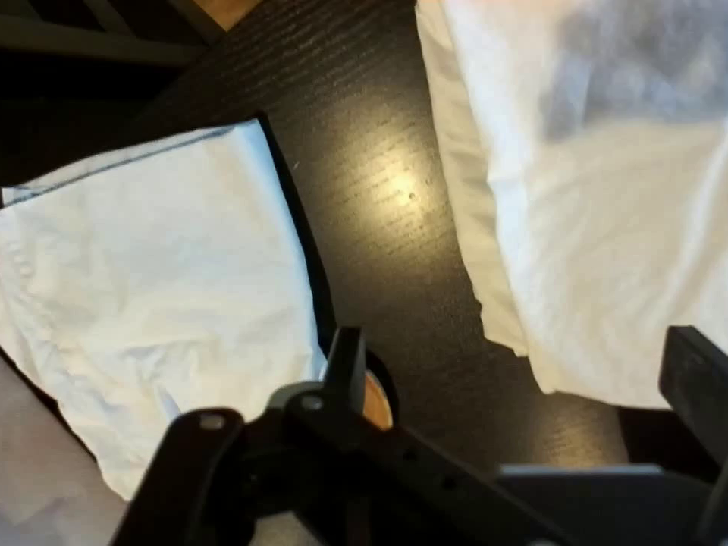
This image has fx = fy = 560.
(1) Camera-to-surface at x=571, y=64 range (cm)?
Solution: roughly 26.3 centimeters
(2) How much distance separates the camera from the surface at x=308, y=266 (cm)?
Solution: roughly 39.7 centimeters
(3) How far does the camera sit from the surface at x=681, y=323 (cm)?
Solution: roughly 28.1 centimeters
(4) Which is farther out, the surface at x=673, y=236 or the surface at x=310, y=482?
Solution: the surface at x=673, y=236
